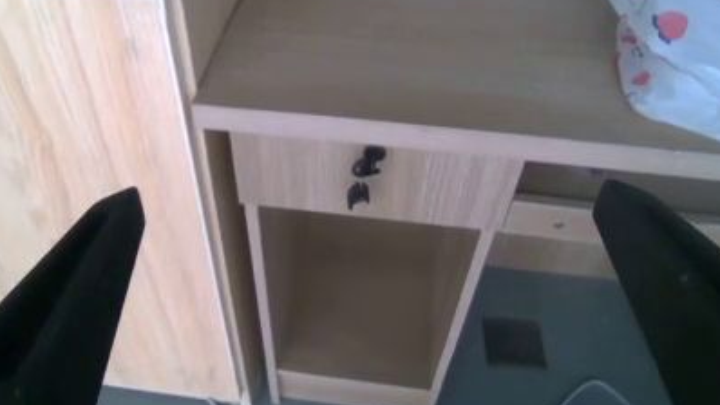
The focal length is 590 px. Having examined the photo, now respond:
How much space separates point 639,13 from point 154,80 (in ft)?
1.494

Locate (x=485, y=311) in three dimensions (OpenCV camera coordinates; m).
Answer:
(0.254, 0.225, 1.226)

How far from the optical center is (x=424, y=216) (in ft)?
2.169

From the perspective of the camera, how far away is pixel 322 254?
1.147m

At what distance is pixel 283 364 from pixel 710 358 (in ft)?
3.142

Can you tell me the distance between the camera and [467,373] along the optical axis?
3.732 feet

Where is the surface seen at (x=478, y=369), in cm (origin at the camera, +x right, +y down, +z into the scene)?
(22.5, 32.2, 114.5)

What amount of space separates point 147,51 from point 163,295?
0.378 meters

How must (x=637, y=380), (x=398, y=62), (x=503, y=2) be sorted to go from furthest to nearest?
(x=637, y=380) → (x=503, y=2) → (x=398, y=62)

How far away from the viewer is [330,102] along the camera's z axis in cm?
57.4

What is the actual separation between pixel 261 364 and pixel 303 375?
3.21 inches

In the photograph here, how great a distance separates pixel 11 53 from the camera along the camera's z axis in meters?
0.527

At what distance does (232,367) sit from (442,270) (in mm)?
372

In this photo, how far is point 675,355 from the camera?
0.351 feet

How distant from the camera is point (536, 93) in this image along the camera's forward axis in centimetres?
60.7

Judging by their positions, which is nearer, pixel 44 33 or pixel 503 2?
pixel 44 33

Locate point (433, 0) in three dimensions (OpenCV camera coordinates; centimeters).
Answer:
(8.4, -23.4, 71.6)

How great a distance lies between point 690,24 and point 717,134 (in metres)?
0.100

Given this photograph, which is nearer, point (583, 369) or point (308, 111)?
point (308, 111)

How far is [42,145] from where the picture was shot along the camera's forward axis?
602mm

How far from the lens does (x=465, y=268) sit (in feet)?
2.539

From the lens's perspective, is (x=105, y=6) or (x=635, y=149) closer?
(x=105, y=6)

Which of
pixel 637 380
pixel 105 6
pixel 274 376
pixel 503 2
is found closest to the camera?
pixel 105 6
